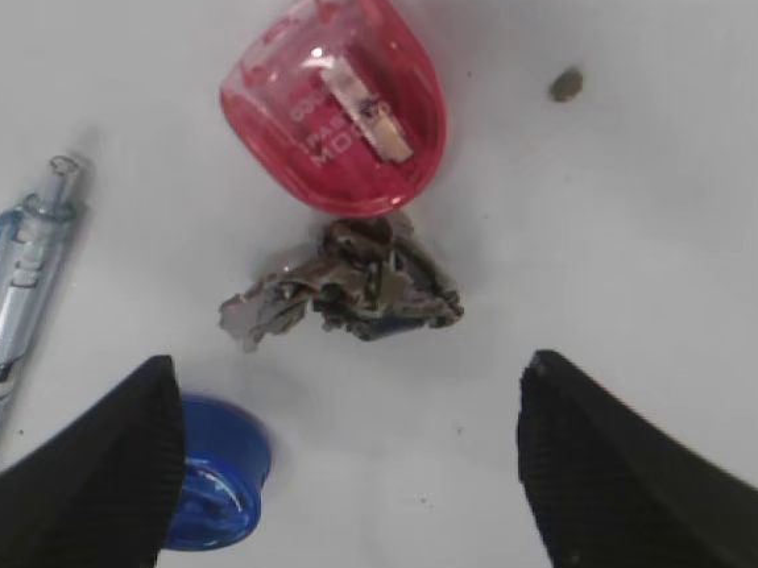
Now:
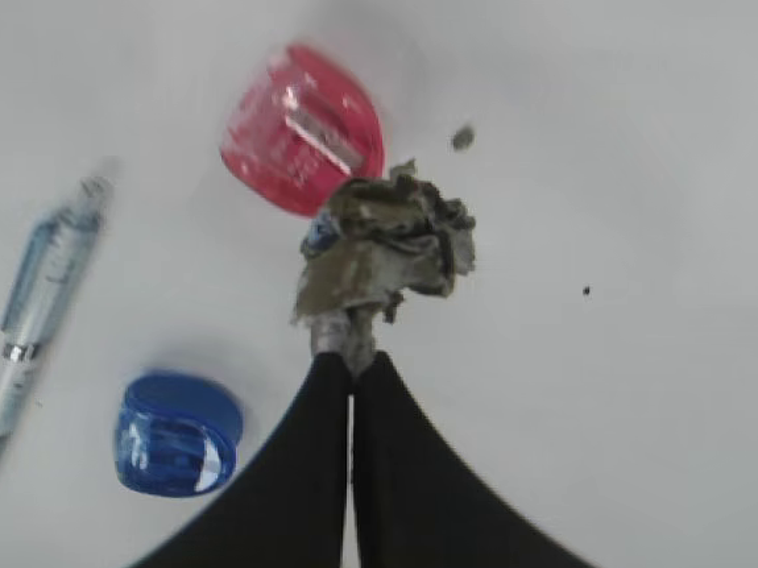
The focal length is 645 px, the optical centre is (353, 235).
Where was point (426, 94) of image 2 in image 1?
[516, 24]
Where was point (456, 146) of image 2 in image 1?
[557, 96]
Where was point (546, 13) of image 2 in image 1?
out of view
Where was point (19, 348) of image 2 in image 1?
out of view
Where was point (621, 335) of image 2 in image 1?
out of view
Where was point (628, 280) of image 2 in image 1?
out of view
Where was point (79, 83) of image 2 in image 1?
[38, 21]
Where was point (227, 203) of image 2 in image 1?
[242, 182]
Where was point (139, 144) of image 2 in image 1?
[122, 104]
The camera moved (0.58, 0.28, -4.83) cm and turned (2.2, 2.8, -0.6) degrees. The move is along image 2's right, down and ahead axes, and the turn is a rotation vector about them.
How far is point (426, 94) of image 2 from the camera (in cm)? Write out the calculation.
Match in image 1: (516, 24)
Lens distortion: small
Without the rotation = (516, 24) rotated by (-2.2, -2.8, 0.6) degrees = (483, 55)
Disparity in x = 483 - 426 = 57 px
Pixels from centre = 483 - 353 = 130 px
Depth = (focal length × move right - pixels from centre × move ahead) / disparity = (645 × 0.58 - 130 × (-4.83)) / 57 = (374.1 - (-627.9)) / 57 = 1002 / 57 = 17.6 cm
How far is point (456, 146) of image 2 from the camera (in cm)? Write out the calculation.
Match in image 1: (557, 96)
Lens distortion: small
Without the rotation = (557, 96) rotated by (-2.2, -2.8, 0.6) degrees = (523, 125)
Disparity in x = 523 - 456 = 67 px
Pixels from centre = 523 - 353 = 170 px
Depth = (focal length × move right - pixels from centre × move ahead) / disparity = (645 × 0.58 - 170 × (-4.83)) / 67 = (374.1 - (-821.1)) / 67 = 1195.2 / 67 = 17.8 cm
